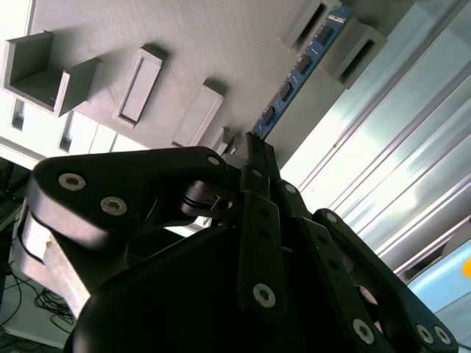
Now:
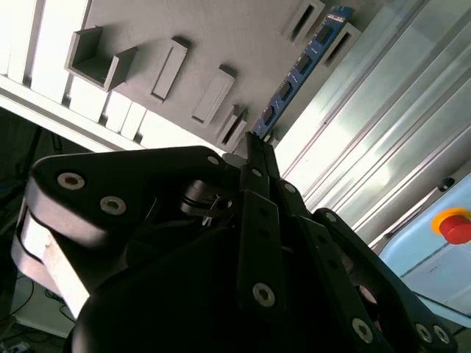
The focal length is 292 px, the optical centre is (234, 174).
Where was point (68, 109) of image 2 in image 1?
[21, 131]
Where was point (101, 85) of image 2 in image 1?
[51, 109]
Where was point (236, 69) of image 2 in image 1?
[225, 84]
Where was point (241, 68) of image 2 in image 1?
[231, 83]
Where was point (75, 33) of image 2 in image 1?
[8, 42]
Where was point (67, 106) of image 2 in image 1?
[19, 128]
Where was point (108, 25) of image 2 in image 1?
[60, 30]
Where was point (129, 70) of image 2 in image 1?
[90, 86]
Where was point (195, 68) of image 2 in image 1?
[174, 84]
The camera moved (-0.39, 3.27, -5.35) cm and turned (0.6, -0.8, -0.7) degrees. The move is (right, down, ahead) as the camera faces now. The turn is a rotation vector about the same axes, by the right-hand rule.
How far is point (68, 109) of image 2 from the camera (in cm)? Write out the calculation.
Same point in image 1: (21, 131)
Lens distortion: small
Without the rotation = (21, 131) rotated by (-0.6, 0.8, 0.7) degrees = (28, 132)
Disparity in x = 28 − 68 = -40 px
Pixels from centre = 28 − 234 = -206 px
Depth = (focal length × move right − pixels from centre × move ahead) / disparity = (292 × (-0.39) − (-206) × (-5.35)) / (-40) = (-113.88 − 1102.1) / (-40) = -1215.98 / (-40) = 30.4 cm
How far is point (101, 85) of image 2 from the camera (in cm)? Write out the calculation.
Same point in image 1: (51, 109)
Lens distortion: small
Without the rotation = (51, 109) rotated by (-0.6, 0.8, 0.7) degrees = (58, 111)
Disparity in x = 58 − 101 = -43 px
Pixels from centre = 58 − 234 = -176 px
Depth = (focal length × move right − pixels from centre × move ahead) / disparity = (292 × (-0.39) − (-176) × (-5.35)) / (-43) = (-113.88 − 941.6) / (-43) = -1055.48 / (-43) = 24.5 cm
